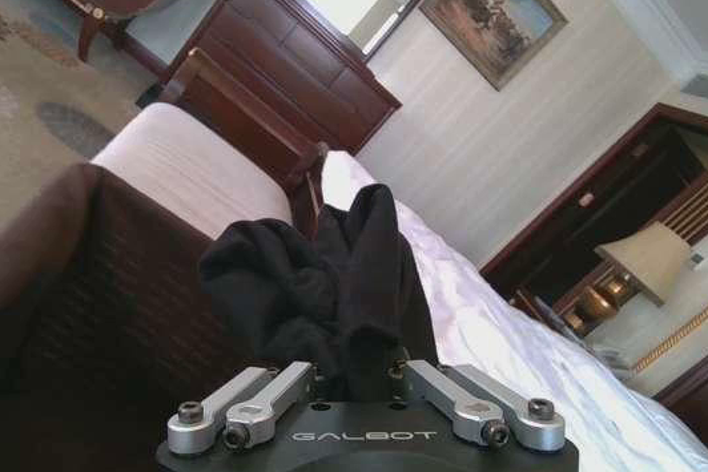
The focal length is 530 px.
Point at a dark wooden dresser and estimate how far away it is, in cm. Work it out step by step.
Position in the image: (257, 33)
Edge pixels: (206, 17), (370, 136)
Span in pixels = √((370 - 206)² + (136 - 17)²) = 203 px
Physical span ≈ 110.8 cm
Depth = focal length × physical span / span in pixels = 530 × 110.8 / 203 = 289.3 cm
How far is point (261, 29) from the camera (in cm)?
277.3
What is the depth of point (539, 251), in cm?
393.4
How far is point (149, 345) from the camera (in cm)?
43.0
